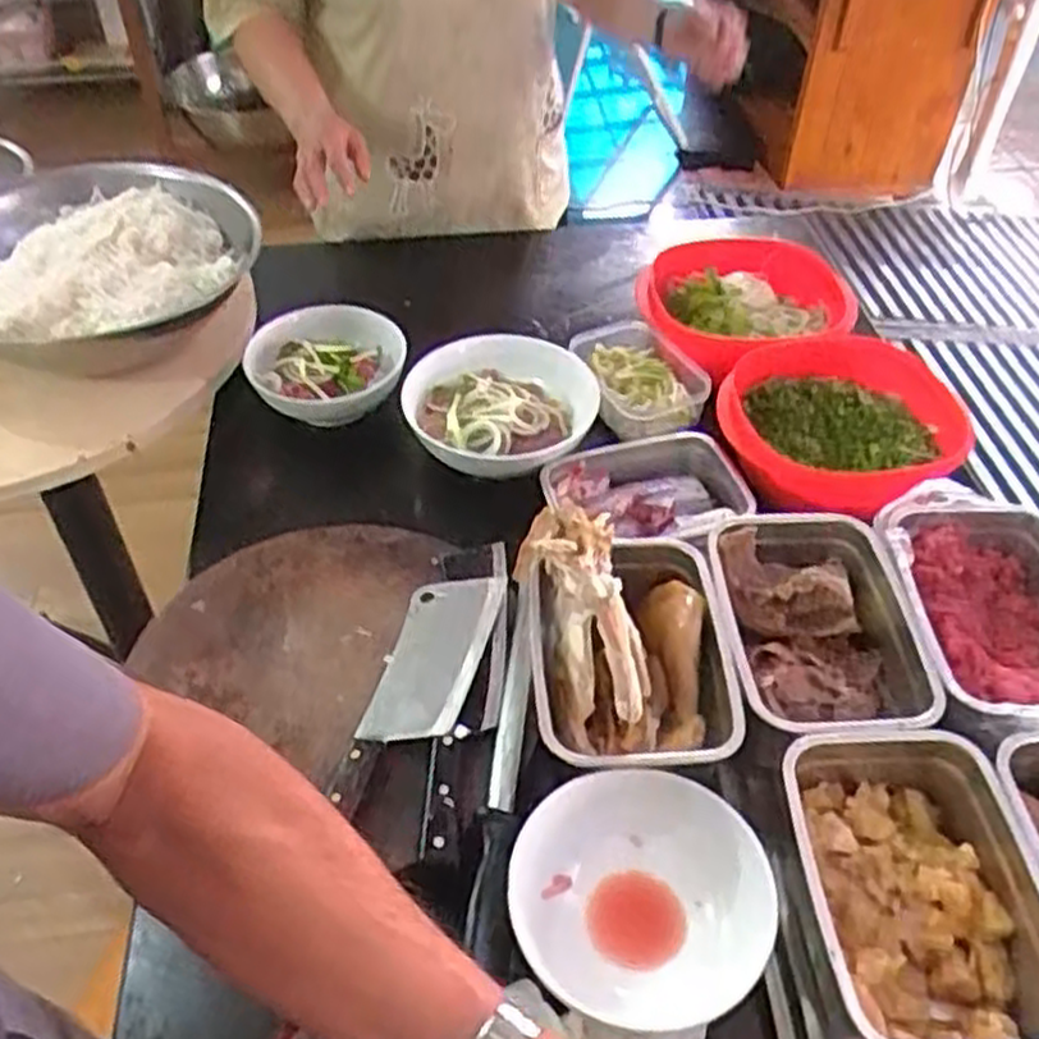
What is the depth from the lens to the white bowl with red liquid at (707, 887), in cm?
67.0
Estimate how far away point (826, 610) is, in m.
0.760
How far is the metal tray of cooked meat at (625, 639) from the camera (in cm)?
77.7
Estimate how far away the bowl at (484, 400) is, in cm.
99.0
